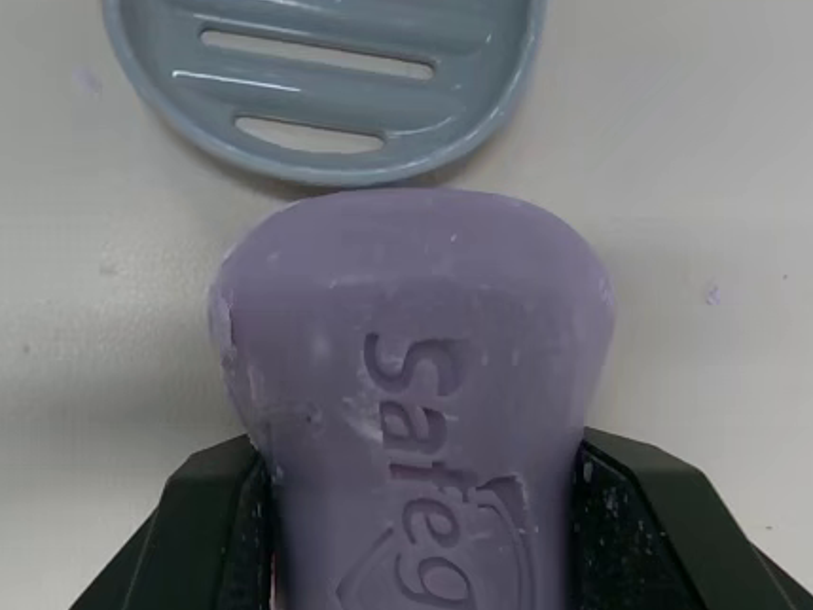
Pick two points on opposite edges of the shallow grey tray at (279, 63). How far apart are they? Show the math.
Real size: about 5.2 cm
Edges: (122, 63), (529, 63)
Size in pixels = 529 - 122 = 407 px
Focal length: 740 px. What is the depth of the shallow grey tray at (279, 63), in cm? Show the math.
Depth = focal length * real size / size in pixels = 740 * 5.2 / 407 = 9.5 cm
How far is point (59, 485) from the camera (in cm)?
9.9
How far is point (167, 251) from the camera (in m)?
0.10
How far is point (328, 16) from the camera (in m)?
0.10
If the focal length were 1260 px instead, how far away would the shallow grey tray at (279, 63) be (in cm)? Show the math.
Depth = focal length * real size / size in pixels = 1260 * 5.2 / 407 = 16.1 cm
